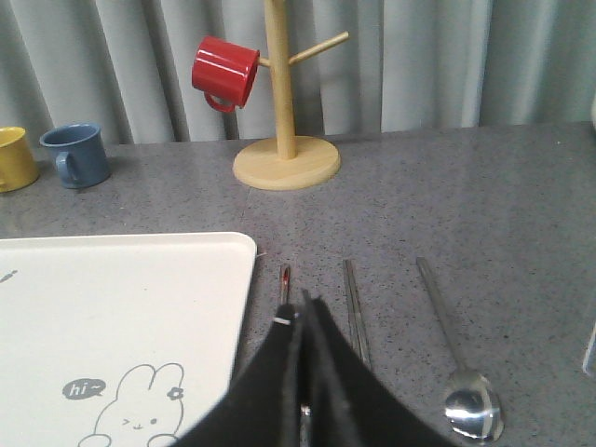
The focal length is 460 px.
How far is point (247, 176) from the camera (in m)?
0.60
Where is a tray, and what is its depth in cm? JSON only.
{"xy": [121, 325], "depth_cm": 39.7}
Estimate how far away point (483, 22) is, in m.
0.62
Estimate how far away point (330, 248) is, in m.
0.47
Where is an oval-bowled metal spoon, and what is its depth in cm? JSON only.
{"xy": [472, 407], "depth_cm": 30.6}
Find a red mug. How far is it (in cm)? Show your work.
Position in the image: (224, 67)
Endpoints: (193, 66), (252, 84)
Apparent size = √((252 − 193)² + (84 − 66)²) = 62 px
Real size ≈ 7.3 cm
Depth = focal length × real size / apparent size = 460 × 7.3 / 62 = 54.2 cm
